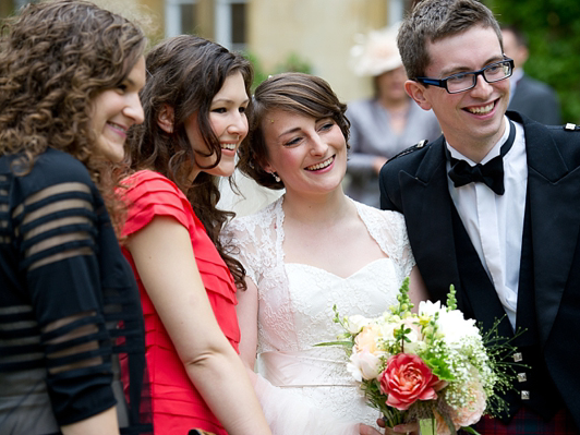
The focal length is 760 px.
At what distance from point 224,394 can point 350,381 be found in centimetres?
94

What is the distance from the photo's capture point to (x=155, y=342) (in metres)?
2.38

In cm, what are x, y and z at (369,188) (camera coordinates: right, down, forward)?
(67, -25, 636)

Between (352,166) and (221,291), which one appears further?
(352,166)

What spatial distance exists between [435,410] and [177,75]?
1.51 m

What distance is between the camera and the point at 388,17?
9784 millimetres

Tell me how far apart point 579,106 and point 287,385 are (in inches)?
282

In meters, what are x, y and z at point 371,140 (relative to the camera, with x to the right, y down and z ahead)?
(0.69, -0.66, 6.41)

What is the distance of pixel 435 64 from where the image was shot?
10.5ft

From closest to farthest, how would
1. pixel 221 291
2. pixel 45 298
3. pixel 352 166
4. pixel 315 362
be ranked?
pixel 45 298
pixel 221 291
pixel 315 362
pixel 352 166

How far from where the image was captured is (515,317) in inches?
118

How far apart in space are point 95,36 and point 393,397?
1.48 metres

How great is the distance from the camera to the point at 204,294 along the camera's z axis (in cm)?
232

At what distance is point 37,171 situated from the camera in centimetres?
180

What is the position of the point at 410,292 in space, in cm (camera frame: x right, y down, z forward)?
(52, 32, 326)

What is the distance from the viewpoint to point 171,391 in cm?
240

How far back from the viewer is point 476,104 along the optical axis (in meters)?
3.09

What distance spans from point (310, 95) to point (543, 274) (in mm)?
1216

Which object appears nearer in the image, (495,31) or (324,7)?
(495,31)

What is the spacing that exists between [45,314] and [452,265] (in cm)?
177

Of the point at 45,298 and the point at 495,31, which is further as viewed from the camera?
the point at 495,31

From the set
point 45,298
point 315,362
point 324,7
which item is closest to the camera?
point 45,298

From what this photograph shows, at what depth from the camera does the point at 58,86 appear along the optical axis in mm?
1890
